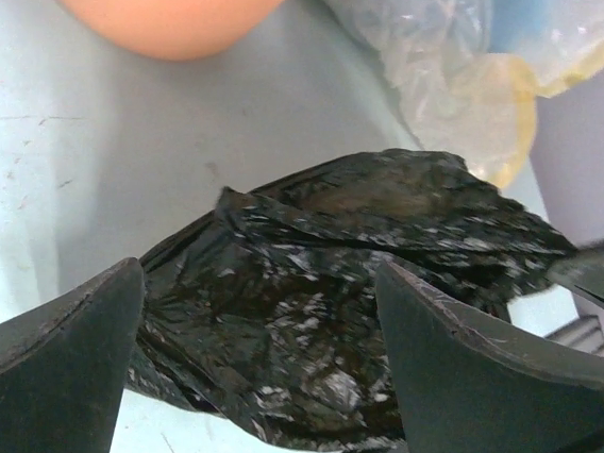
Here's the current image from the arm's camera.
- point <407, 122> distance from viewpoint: 559 millimeters.
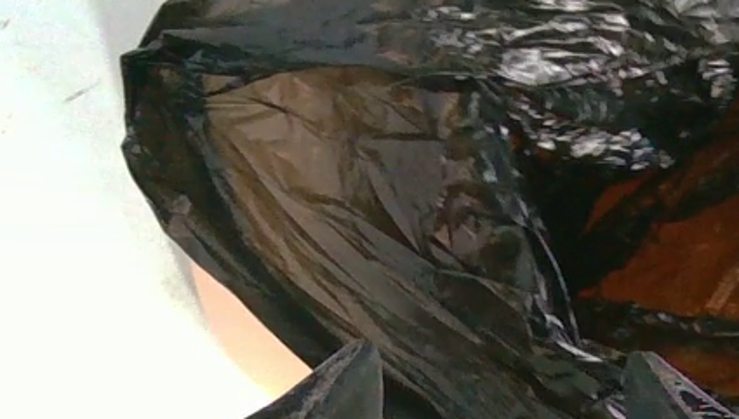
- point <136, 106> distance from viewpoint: 166 millimeters.
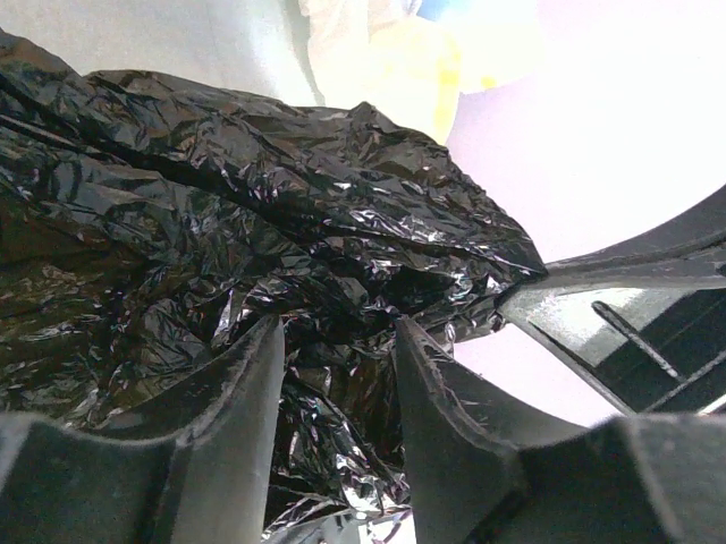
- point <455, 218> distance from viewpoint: 154 millimeters.
